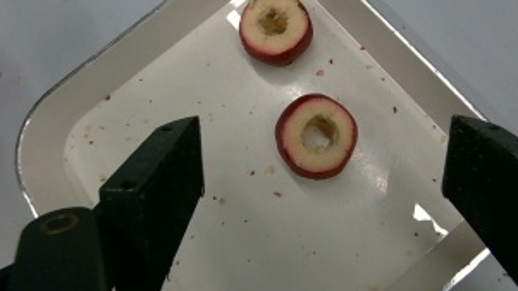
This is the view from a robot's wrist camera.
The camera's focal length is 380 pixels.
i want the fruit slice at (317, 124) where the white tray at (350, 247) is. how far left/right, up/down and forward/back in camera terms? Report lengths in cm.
right 1.2 / down 4.6 / forward 0.2
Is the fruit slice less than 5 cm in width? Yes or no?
Yes.
